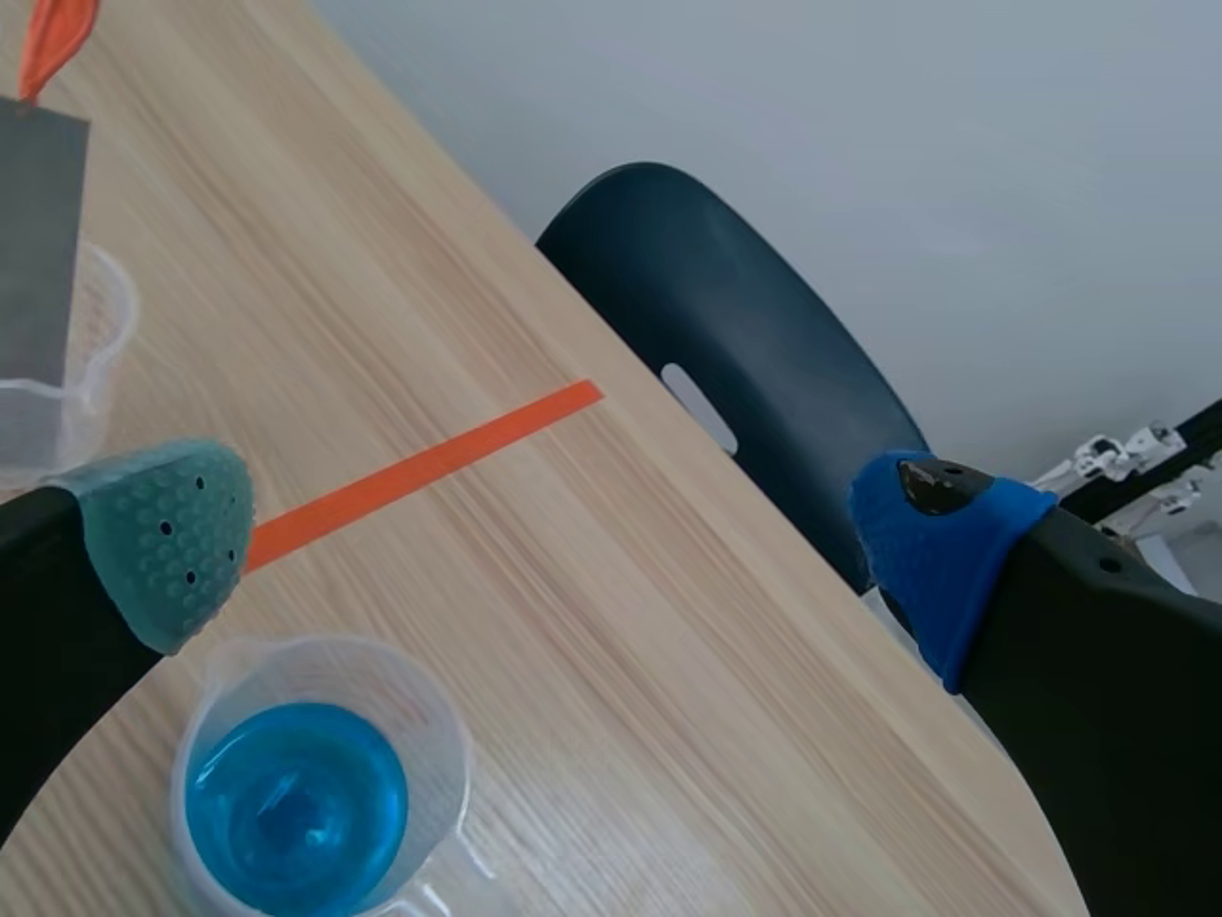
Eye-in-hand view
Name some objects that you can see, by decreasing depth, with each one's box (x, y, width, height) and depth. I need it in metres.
dark blue chair: [538, 162, 388, 430], 0.687 m
orange tape strip: [246, 380, 357, 193], 0.379 m
clear plastic measuring cup: [0, 243, 137, 248], 0.323 m
clear plastic measuring cup: [170, 636, 344, 281], 0.318 m
gray rectangular plate: [0, 97, 88, 367], 0.294 m

